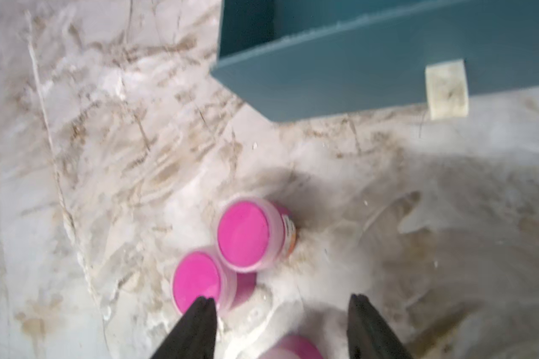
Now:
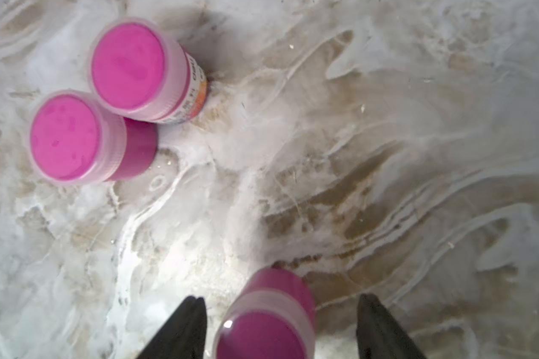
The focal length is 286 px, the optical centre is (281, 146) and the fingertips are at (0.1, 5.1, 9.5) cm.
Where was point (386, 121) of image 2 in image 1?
[461, 278]
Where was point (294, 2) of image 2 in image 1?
[366, 166]
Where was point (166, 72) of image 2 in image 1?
[269, 238]
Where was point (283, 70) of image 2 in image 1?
[359, 223]
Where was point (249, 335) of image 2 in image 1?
out of view
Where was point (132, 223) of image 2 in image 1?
[233, 349]
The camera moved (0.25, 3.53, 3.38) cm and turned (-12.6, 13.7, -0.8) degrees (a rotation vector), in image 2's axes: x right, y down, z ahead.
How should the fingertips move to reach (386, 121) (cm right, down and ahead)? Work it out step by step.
In image 1: (461, 278)
Lens distortion: small, but non-square pixels can throw off triangulation
Depth ≈ 12.1 cm
Right of the camera = (x - centre x) * depth / focal length = (386 - 281) * 12.1 / 286 = 4.4 cm
Down from the camera = (y - centre y) * depth / focal length = (121 - 146) * 12.1 / 286 = -1.1 cm
From the fingertips = (right, down, depth) - fingertips = (4.4, -1.1, 12.1) - (0.1, 5.1, 9.5) = (4.3, -6.2, 2.6) cm
Would the fingertips close on that exact spot? no
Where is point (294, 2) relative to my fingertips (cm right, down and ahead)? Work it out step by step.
In image 1: (366, 166)
Lens distortion: small, but non-square pixels can throw off triangulation
Depth ≈ 12.9 cm
Right of the camera ≈ 0.6 cm
Down from the camera ≈ -6.1 cm
From the fingertips = (right, down, depth) - fingertips = (0.6, -6.1, 12.9) - (0.1, 5.1, 9.5) = (0.5, -11.2, 3.4) cm
Would the fingertips close on that exact spot? no
